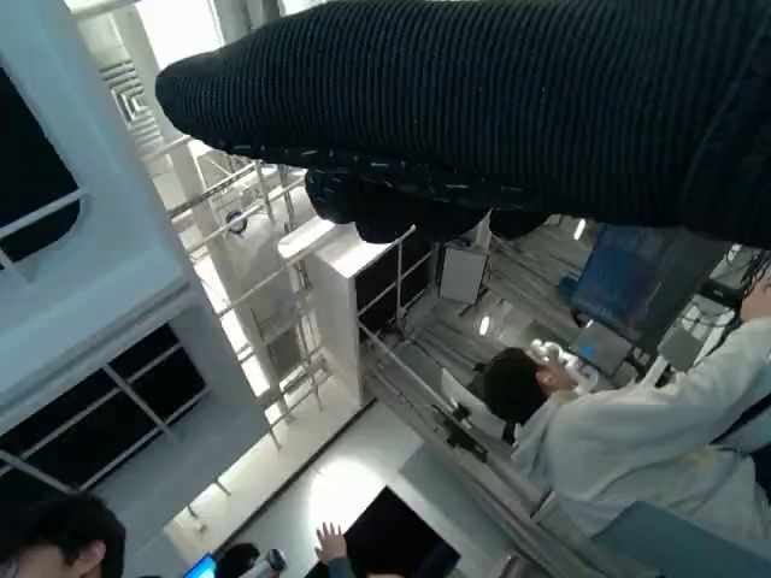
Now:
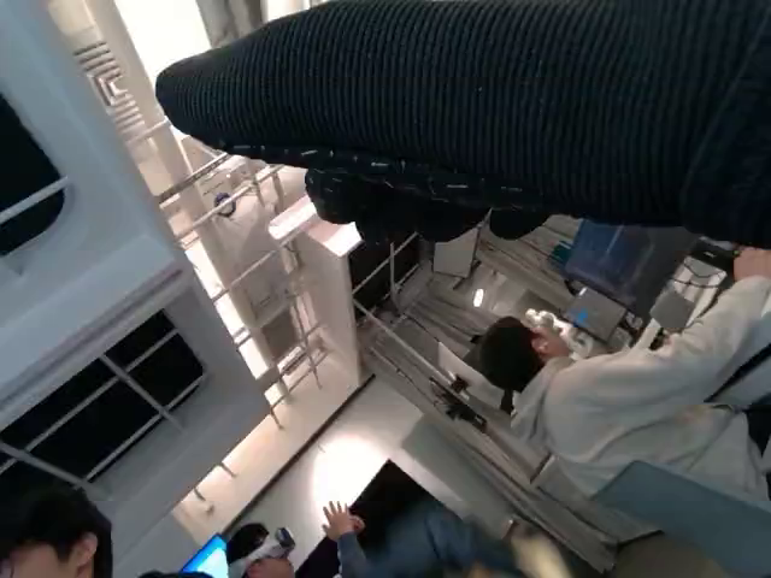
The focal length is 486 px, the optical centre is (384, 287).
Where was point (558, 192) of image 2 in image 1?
on the gripper
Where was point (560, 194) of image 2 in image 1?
on the gripper
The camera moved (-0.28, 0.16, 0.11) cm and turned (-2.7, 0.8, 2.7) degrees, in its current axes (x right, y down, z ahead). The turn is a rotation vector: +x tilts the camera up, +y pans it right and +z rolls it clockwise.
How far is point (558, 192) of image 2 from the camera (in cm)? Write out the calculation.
Same point in image 1: it moves with the camera, so can't triangulate
Estimated depth ≈ 6.8 cm
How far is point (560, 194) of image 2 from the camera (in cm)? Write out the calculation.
Same point in image 1: it moves with the camera, so can't triangulate
Estimated depth ≈ 6.8 cm
